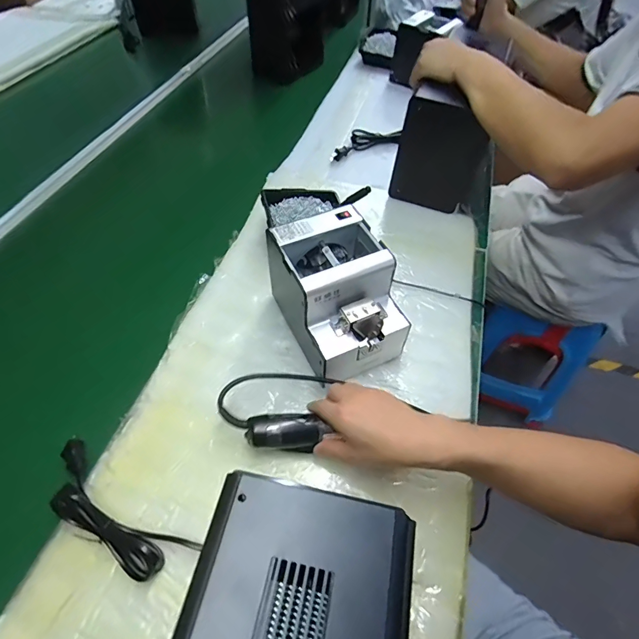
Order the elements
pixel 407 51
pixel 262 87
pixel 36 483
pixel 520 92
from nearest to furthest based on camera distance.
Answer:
pixel 520 92
pixel 36 483
pixel 407 51
pixel 262 87

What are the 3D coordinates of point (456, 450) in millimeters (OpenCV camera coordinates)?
(134, 128, 391)

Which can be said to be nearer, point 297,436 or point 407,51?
point 297,436

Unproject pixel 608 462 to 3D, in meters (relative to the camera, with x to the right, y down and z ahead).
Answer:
(0.270, 0.133, 0.374)

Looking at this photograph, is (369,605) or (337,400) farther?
(337,400)

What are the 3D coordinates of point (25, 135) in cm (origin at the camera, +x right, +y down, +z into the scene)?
(-81.2, -50.9, 110.8)

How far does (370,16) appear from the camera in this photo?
1.35 meters

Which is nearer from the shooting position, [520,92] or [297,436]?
[297,436]

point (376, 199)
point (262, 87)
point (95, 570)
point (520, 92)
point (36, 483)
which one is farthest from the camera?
point (262, 87)

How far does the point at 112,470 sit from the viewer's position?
471 millimetres

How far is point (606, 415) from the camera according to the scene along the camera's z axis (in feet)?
4.87

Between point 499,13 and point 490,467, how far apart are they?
1.11m

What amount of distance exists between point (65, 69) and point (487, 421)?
5.566 feet

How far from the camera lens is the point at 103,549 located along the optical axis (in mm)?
418

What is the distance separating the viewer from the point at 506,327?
1122 millimetres

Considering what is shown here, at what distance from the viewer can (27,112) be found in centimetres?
110.8

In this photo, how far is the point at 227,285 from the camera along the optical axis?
647 mm

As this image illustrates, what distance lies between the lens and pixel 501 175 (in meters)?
1.01

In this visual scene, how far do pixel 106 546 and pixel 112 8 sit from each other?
1.83m

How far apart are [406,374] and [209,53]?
1.19m

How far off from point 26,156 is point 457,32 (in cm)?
114.6

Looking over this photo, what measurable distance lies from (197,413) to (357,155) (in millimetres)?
675

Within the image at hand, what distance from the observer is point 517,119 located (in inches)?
22.11
